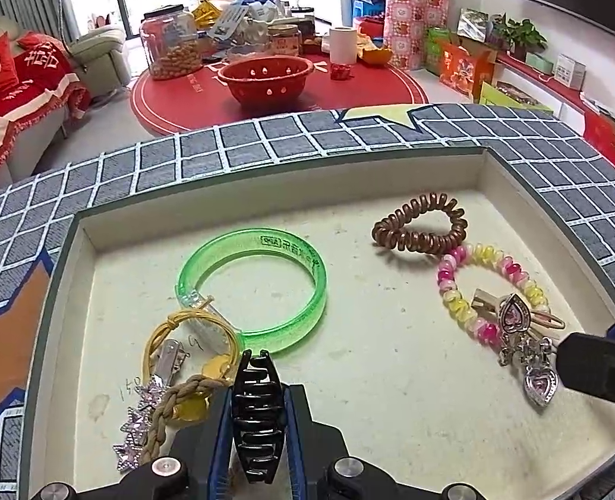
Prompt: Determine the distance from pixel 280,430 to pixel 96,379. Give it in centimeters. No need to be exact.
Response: 11cm

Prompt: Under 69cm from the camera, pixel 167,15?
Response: no

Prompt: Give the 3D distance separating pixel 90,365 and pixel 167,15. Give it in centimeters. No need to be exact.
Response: 120cm

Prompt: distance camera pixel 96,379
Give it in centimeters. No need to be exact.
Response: 15cm

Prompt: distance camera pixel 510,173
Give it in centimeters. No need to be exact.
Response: 23cm

